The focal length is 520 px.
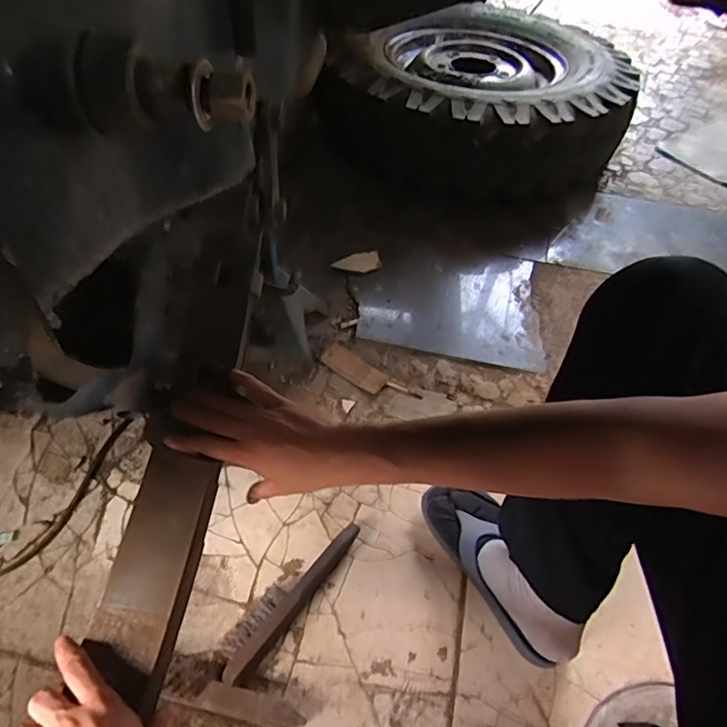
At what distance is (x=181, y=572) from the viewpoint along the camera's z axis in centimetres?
43.7

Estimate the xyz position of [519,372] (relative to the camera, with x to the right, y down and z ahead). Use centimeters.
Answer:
(26.4, 1.7, 88.0)

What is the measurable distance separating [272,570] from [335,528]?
100 mm

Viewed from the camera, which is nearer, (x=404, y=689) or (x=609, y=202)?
(x=404, y=689)

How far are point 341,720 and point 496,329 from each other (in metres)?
0.64

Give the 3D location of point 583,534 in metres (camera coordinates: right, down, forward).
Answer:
(0.224, 0.174, 0.526)

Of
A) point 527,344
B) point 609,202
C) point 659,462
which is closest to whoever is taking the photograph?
point 659,462

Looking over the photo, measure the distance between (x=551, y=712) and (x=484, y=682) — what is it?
7.6 cm

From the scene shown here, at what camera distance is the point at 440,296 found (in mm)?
994

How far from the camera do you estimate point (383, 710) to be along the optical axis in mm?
579

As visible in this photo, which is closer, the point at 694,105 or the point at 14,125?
the point at 14,125

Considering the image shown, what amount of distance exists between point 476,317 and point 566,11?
1.54 m

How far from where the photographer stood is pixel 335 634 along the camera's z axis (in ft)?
2.06

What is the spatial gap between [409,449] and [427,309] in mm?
594

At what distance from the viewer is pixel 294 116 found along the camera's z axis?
1053 millimetres

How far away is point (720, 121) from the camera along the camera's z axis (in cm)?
125.6

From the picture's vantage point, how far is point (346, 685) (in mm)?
593

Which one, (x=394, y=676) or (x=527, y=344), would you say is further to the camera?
(x=527, y=344)

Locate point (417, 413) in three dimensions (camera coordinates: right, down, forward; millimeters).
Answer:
(88, 83, 852)

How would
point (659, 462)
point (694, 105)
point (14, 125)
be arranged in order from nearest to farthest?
point (14, 125)
point (659, 462)
point (694, 105)

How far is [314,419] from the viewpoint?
0.48 metres

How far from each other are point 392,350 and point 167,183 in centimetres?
62.1

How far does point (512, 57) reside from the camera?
1.26 meters
